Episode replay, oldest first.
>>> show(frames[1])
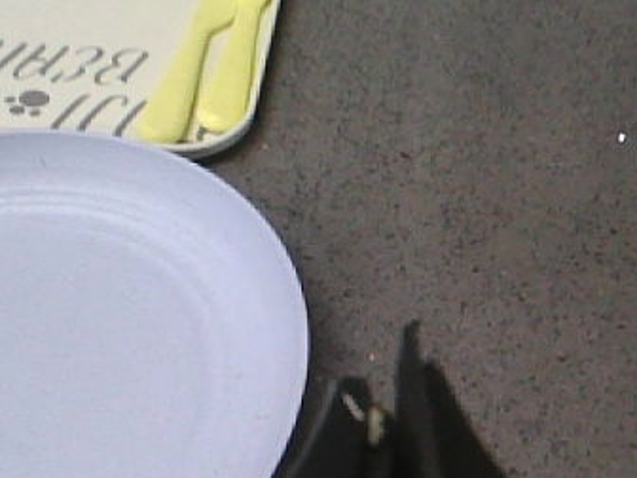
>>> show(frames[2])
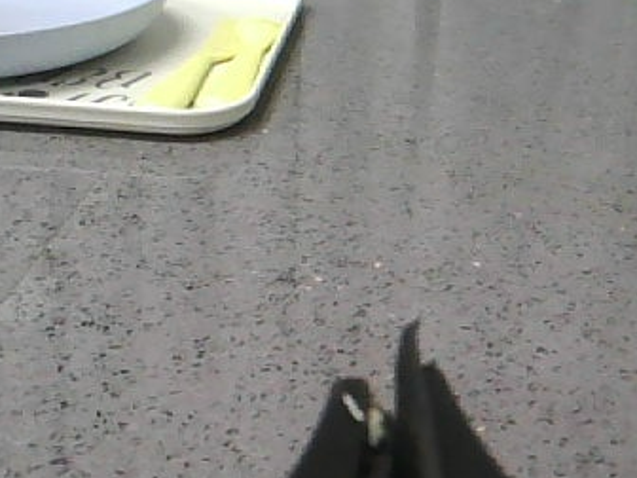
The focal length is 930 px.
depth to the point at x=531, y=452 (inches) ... 9.5
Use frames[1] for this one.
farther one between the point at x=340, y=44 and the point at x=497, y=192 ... point at x=340, y=44
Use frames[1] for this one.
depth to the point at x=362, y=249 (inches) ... 15.6
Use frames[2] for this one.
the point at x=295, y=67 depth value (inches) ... 20.1
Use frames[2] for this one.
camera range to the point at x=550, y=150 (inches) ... 16.4
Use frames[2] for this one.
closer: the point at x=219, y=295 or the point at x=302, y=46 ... point at x=219, y=295
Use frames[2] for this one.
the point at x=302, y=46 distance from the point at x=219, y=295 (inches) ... 10.9
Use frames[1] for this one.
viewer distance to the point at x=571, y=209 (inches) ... 16.2
